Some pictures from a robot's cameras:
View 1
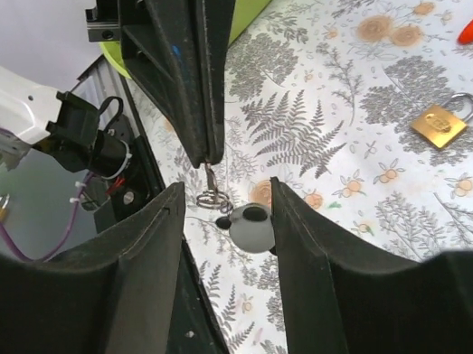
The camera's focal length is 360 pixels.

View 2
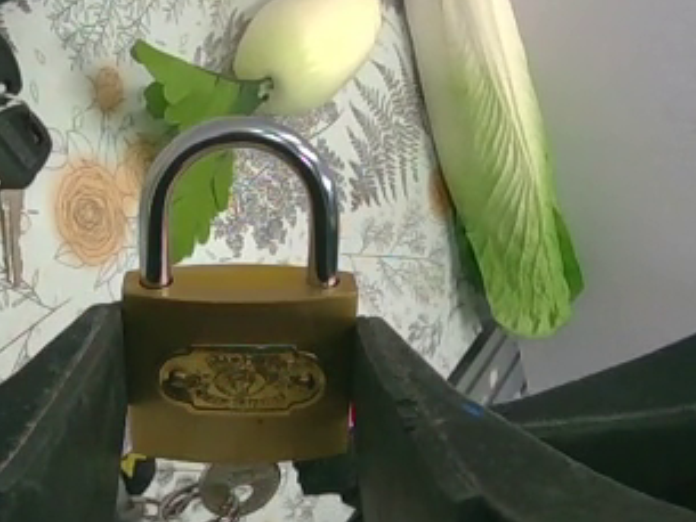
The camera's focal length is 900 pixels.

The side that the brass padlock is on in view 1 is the right.
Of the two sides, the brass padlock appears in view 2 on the left.
